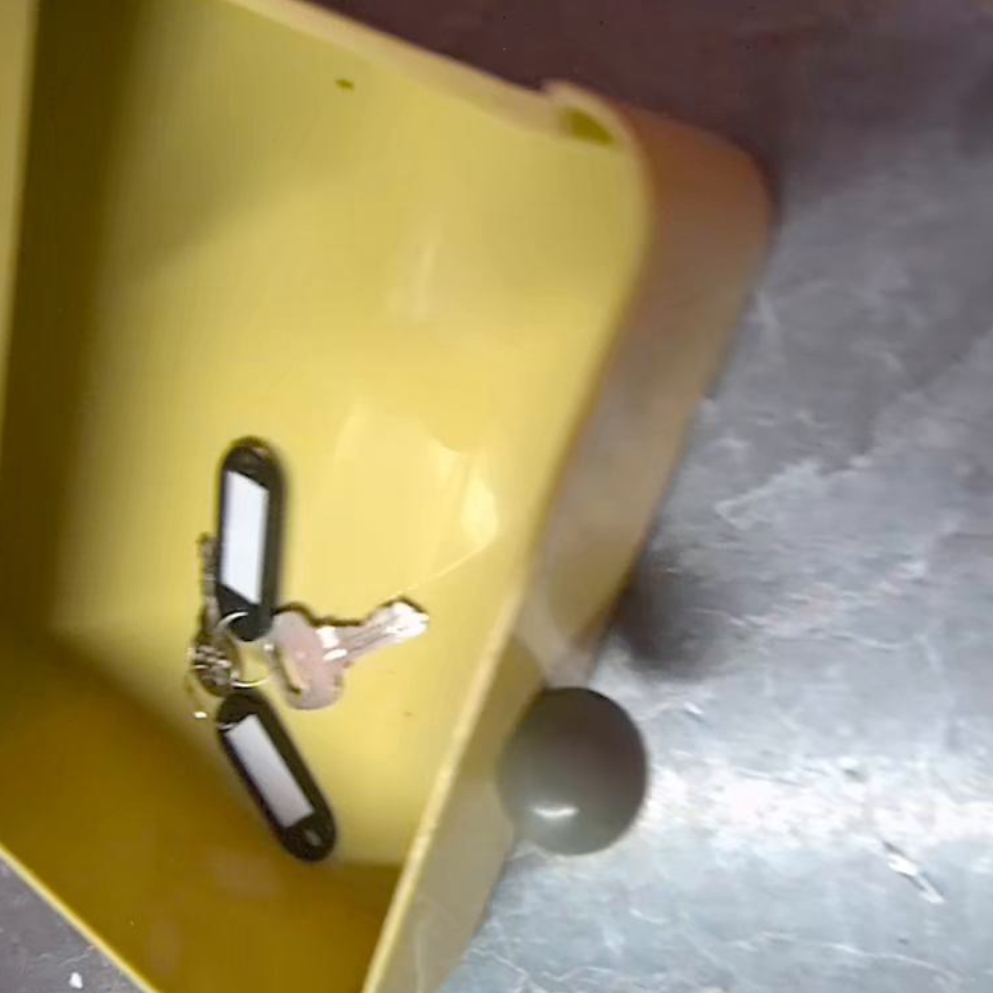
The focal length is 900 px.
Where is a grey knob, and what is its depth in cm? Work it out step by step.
Location: (566, 770)
Endpoints: (498, 771), (649, 771)
Size in pixels = 649 − 498 = 151 px
Physical size ≈ 2.7 cm
Distance = focal length × physical size / size in pixels = 900 × 2.7 / 151 = 16.1 cm
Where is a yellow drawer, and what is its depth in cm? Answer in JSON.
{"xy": [296, 276], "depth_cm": 20.0}
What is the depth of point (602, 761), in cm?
15.5
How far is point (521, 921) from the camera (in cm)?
22.9
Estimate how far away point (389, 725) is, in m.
0.227
